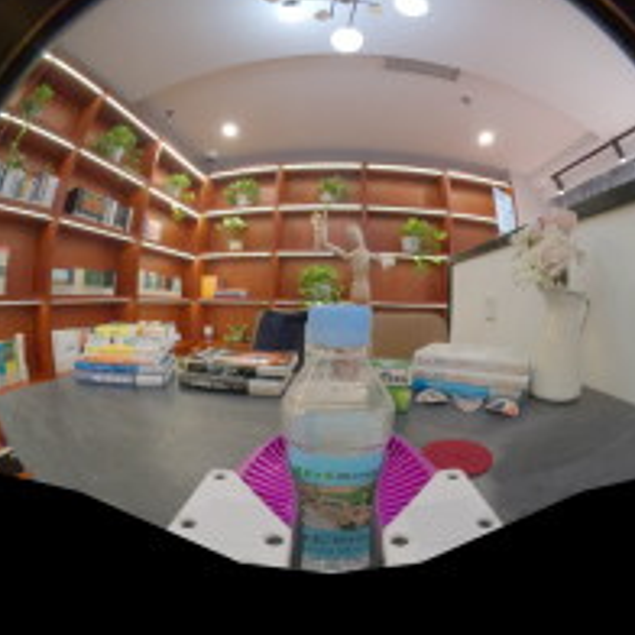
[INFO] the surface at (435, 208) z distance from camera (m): 2.321
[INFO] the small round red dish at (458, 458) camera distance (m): 0.259
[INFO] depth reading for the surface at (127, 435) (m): 0.280
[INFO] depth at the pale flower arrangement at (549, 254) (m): 0.351
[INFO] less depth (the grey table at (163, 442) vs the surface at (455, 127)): grey table at (163, 442)
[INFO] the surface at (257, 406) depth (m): 0.451
